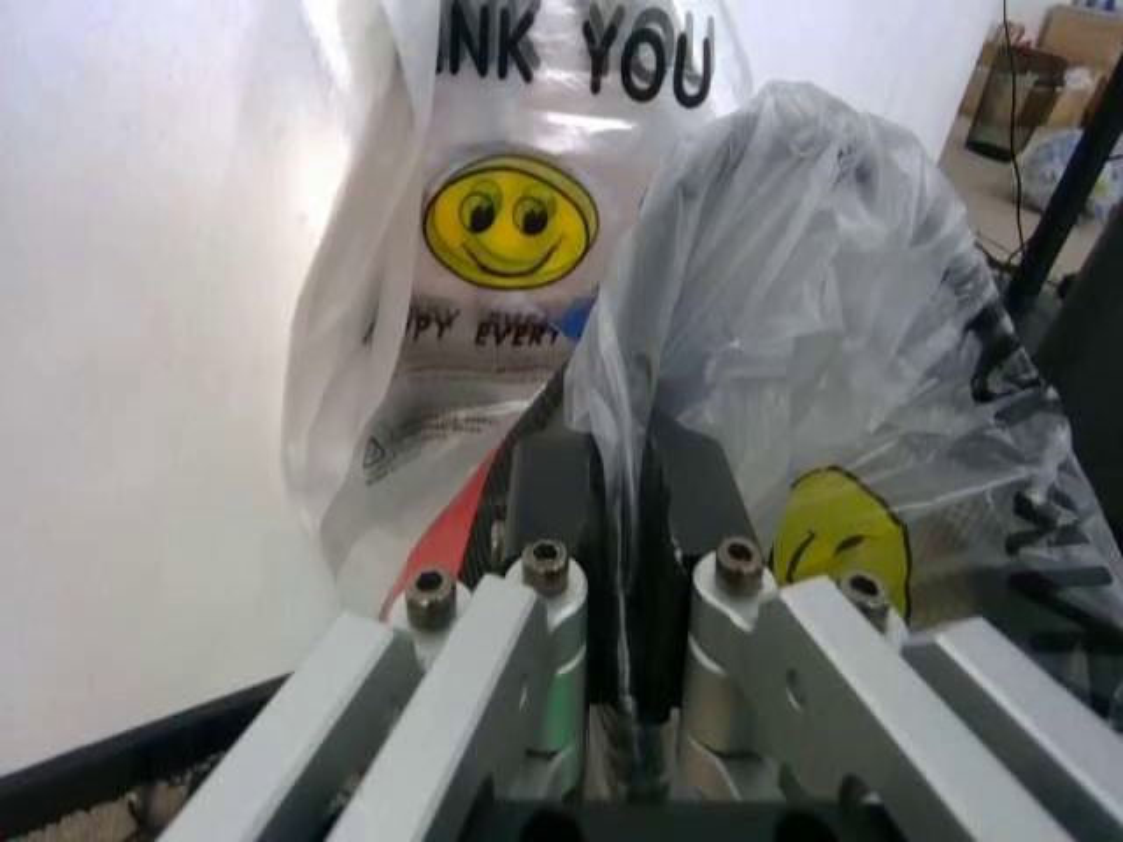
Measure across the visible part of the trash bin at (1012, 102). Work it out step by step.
Actual size ≈ 34.1 cm
Edge pixels: (982, 92), (1049, 115)
Size in pixels = √((1049 - 982)² + (115 - 92)²) = 71 px
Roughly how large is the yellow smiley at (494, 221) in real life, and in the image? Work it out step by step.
Actual size ≈ 11.2 cm
Edge pixels: (425, 221), (597, 221)
Size in pixels = 597 - 425 = 172 px
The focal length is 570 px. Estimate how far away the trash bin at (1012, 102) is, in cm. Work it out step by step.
Distance from the camera = focal length × actual size / size in pixels = 570 × 34.1 / 71 = 273.8 cm
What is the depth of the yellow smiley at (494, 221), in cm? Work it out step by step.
Distance from the camera = focal length × actual size / size in pixels = 570 × 11.2 / 172 = 37.1 cm
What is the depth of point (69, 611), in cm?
38.0
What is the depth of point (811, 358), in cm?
17.1
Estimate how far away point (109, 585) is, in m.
0.39
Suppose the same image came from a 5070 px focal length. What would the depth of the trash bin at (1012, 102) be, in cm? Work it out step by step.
Distance from the camera = focal length × actual size / size in pixels = 5070 × 34.1 / 71 = 2435.0 cm
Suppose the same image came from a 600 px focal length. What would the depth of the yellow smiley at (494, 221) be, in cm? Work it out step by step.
Distance from the camera = focal length × actual size / size in pixels = 600 × 11.2 / 172 = 39.1 cm
